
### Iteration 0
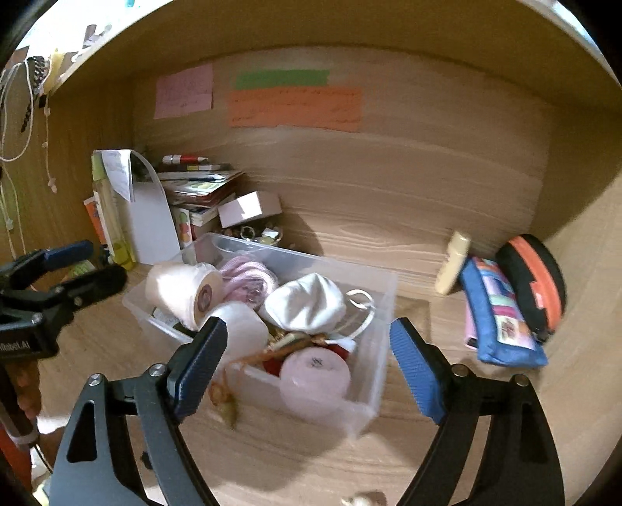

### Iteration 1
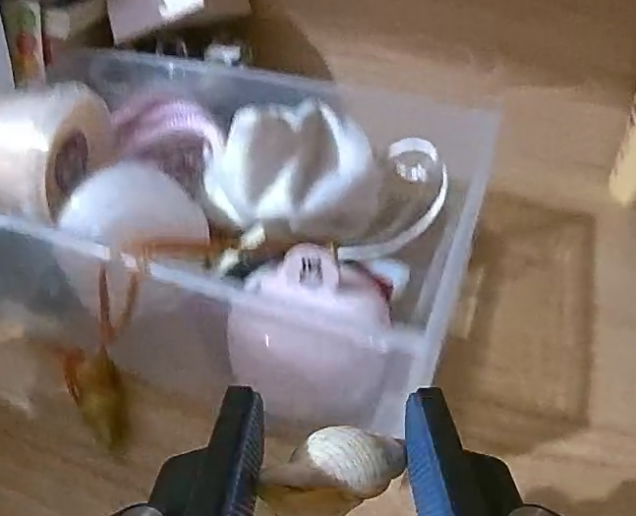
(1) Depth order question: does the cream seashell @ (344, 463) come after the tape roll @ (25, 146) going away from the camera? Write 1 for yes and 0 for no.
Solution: 0
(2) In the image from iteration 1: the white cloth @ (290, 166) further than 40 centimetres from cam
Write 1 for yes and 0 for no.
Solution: 0
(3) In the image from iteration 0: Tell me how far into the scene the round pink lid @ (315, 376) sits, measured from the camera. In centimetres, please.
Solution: around 17.1 centimetres
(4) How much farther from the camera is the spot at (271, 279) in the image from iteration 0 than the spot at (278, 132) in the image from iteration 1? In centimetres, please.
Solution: 5.3 centimetres
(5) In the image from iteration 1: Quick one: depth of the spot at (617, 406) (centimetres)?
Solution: around 23.7 centimetres
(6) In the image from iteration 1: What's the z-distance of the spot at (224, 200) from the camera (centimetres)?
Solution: around 25.5 centimetres
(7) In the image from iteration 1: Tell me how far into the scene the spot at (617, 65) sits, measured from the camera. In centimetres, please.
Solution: around 35.1 centimetres
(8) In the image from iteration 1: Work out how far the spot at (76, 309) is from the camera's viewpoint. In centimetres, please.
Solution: around 22.3 centimetres
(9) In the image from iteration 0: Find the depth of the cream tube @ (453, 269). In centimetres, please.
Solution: around 29.7 centimetres
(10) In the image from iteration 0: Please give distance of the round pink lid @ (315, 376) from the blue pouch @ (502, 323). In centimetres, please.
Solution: around 21.4 centimetres
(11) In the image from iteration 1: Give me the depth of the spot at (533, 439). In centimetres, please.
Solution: around 22.6 centimetres
